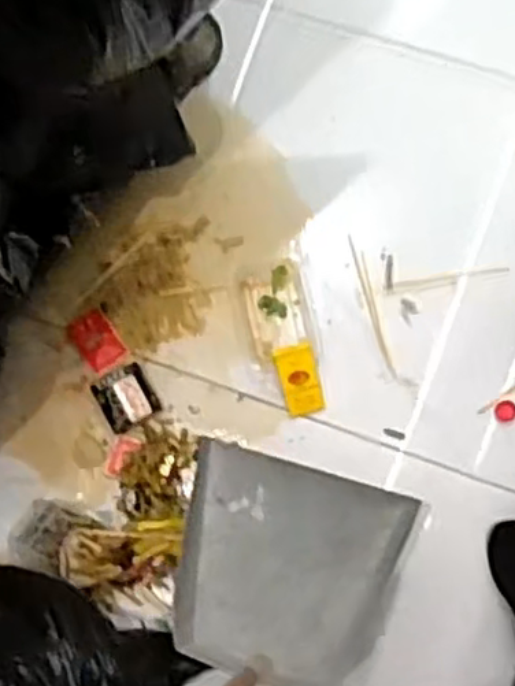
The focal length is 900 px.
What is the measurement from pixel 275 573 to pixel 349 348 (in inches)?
15.92

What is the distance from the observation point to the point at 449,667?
4.407 ft

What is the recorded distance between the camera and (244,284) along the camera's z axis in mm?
1449

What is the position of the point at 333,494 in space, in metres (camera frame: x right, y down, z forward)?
(0.100, 0.204, 1.186)

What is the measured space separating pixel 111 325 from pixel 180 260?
0.499ft

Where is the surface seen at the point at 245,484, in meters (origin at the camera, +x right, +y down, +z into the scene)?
(-0.016, 0.193, 1.205)

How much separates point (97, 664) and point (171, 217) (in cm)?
73.2

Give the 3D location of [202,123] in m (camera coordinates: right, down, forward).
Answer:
(-0.092, -0.347, 1.486)

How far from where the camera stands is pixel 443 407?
4.575 feet

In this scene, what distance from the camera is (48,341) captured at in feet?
4.756

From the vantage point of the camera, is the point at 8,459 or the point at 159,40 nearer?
the point at 159,40

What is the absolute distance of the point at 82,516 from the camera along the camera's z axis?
52.35 inches

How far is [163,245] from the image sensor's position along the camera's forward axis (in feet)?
4.788

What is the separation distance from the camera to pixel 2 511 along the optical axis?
1385mm

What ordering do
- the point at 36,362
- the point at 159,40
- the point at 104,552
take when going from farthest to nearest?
the point at 36,362, the point at 104,552, the point at 159,40

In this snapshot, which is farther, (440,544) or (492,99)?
(492,99)

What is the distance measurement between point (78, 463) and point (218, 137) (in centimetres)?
57.4

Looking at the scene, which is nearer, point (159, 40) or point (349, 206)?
point (159, 40)

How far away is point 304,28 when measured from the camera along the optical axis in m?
1.619

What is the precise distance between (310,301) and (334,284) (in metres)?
0.047

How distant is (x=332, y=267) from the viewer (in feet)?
4.753

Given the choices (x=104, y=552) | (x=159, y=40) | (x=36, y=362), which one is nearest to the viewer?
(x=159, y=40)

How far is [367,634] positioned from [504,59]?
1.832 metres
